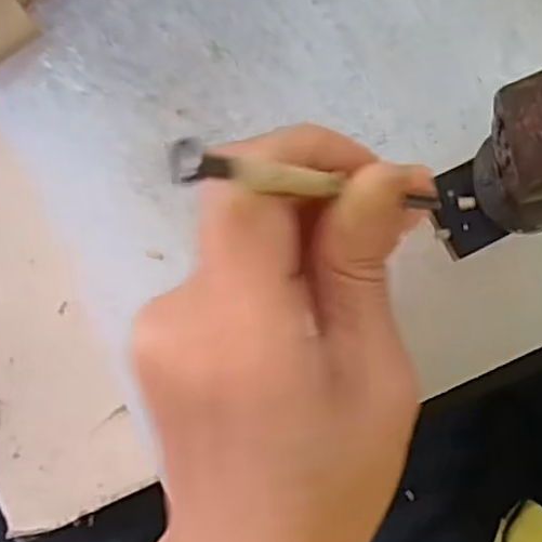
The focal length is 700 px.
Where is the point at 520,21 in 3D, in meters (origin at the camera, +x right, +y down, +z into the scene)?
(0.080, -0.080, 0.216)

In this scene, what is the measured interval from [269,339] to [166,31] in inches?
5.68

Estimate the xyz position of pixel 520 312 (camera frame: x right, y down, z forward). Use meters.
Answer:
(0.080, 0.013, 0.215)

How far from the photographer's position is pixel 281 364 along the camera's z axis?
14.3 cm

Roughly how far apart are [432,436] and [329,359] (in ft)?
0.719

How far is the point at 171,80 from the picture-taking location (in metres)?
0.243

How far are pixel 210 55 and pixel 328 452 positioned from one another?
0.146 metres

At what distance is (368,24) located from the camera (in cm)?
22.9

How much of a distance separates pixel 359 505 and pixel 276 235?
2.75 inches

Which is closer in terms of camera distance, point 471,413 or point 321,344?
point 321,344

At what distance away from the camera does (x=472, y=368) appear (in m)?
0.219

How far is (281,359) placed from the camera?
0.469ft

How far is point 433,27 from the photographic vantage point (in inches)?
8.78

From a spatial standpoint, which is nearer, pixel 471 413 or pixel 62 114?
pixel 62 114

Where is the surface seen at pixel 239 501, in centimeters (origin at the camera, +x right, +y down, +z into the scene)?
(-0.6, 5.0, 15.3)

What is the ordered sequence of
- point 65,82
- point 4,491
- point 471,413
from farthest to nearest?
point 471,413
point 4,491
point 65,82

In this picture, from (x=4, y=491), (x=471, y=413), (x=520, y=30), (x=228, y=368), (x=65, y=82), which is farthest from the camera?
(x=471, y=413)

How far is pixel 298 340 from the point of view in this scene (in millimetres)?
146

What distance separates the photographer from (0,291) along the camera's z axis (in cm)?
28.1

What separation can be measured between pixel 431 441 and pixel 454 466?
0.056 feet

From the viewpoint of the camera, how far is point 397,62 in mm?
226

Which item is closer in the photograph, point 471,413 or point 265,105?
point 265,105
